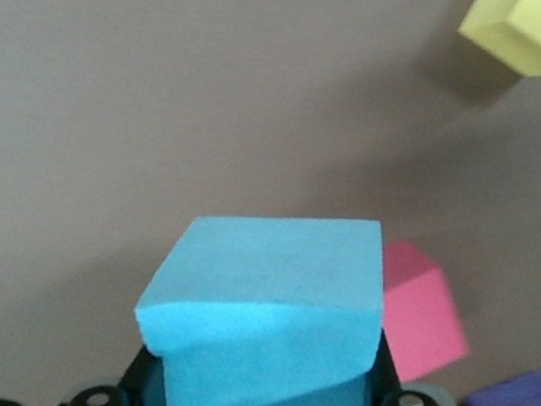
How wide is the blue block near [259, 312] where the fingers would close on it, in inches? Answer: roughly 2.5 inches
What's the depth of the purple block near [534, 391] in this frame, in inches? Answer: roughly 14.7 inches
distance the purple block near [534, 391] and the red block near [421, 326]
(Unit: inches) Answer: roughly 4.9 inches
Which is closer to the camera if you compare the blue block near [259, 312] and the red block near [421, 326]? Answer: the blue block
